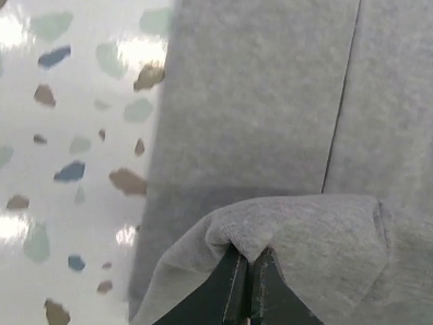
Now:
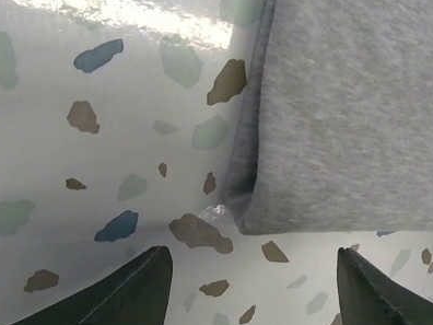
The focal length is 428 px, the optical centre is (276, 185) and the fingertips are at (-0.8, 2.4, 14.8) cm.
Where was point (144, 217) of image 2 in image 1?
[90, 167]
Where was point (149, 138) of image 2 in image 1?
[91, 111]
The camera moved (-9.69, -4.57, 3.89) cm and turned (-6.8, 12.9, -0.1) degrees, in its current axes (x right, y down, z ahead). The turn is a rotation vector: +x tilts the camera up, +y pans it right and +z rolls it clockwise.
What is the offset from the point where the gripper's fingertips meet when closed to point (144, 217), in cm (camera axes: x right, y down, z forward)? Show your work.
In image 1: (90, 167)
Lens distortion: small
Corrected for the turn = (90, 167) rotated by (6.8, -12.9, 0.1) degrees = (-43, 109)
Parallax in x = -43 − 144 = -187 px
Pixels from centre = -43 − 276 = -319 px
Depth = (focal length × move right − pixels from centre × move ahead) / parallax = (428 × (-9.69) − (-319) × 3.89) / (-187) = (-4147.32 − (-1240.91)) / (-187) = -2906.41 / (-187) = 15.5 cm
Right of the camera = (x − centre x) × depth / focal length = (144 − 276) × 15.5 / 428 = -4.8 cm
Down from the camera = (y − centre y) × depth / focal length = (217 − 185) × 15.5 / 428 = 1.2 cm
Offset = (right, down, depth) − fingertips = (-4.8, 1.2, 15.5) − (-0.8, 2.4, 14.8) = (-4.0, -1.2, 0.7) cm
Is that point where the fingertips would close? maybe
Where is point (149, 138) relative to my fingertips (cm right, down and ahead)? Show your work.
In image 1: (91, 111)
Lens distortion: small
Corrected for the turn = (91, 111) rotated by (6.8, -12.9, 0.1) degrees = (-46, 42)
Parallax in x = -46 − 149 = -195 px
Pixels from centre = -46 − 276 = -322 px
Depth = (focal length × move right − pixels from centre × move ahead) / parallax = (428 × (-9.69) − (-322) × 3.89) / (-195) = (-4147.32 − (-1252.58)) / (-195) = -2894.74 / (-195) = 14.8 cm
Right of the camera = (x − centre x) × depth / focal length = (149 − 276) × 14.8 / 428 = -4.4 cm
Down from the camera = (y − centre y) × depth / focal length = (138 − 185) × 14.8 / 428 = -1.6 cm
Offset = (right, down, depth) − fingertips = (-4.4, -1.6, 14.8) − (-0.8, 2.4, 14.8) = (-3.6, -4.0, 0.0) cm
Is that point where the fingertips would close? no
